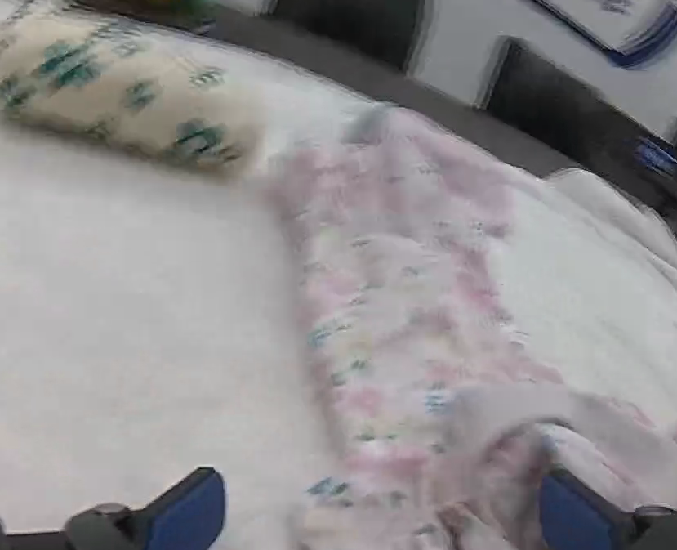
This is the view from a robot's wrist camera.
Which is the more distant of the spot at x=253, y=447 and the spot at x=573, y=229?
Answer:
the spot at x=573, y=229
Find the real distance, not the image one, between the spot at x=573, y=229 and the spot at x=253, y=447.
Answer:
24.1 inches
How far away from the viewer does the spot at x=126, y=71 sit?
Answer:
12.0 inches
Quick one: depth of the spot at x=45, y=389?
Answer:
6.9 inches
Compute the norm of the vector from the spot at x=126, y=71 to the spot at x=45, y=389.
Answer:
7.7 inches
